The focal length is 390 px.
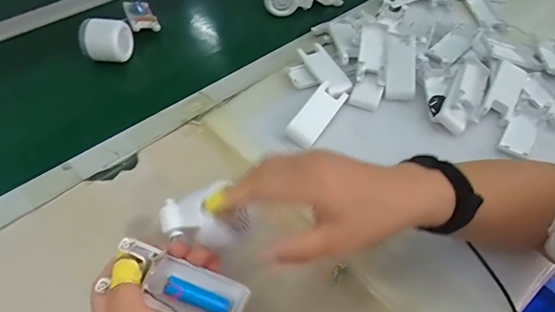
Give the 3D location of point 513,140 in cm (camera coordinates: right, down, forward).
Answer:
(29.0, -1.9, 46.2)

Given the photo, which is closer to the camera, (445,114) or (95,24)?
(445,114)

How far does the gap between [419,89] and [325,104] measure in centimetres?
13.3

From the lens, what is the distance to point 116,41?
54.1cm

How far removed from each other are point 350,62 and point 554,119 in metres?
0.268

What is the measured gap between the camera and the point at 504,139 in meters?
0.462

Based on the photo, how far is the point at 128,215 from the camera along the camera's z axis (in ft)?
1.395

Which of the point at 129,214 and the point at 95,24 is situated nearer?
the point at 129,214

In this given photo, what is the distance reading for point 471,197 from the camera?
28.6 cm

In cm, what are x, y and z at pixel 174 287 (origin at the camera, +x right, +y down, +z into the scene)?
(-7.5, 9.6, 28.7)

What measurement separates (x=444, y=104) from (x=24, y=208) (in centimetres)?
49.7

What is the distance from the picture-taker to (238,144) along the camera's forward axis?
0.474 meters

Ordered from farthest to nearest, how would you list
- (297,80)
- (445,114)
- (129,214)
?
(297,80)
(445,114)
(129,214)

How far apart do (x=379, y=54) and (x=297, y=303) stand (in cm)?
34.4

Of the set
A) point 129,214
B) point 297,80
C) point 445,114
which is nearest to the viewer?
point 129,214

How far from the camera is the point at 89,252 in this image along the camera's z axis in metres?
0.392

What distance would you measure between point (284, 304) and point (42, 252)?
0.238 meters

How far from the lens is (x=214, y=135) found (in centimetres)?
48.2

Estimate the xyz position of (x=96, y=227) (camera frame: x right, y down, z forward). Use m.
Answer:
(-0.187, 0.074, 0.410)

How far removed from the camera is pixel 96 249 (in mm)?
394

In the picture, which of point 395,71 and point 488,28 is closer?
point 395,71

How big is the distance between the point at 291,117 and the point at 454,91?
207 mm

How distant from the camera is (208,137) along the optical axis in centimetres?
48.2
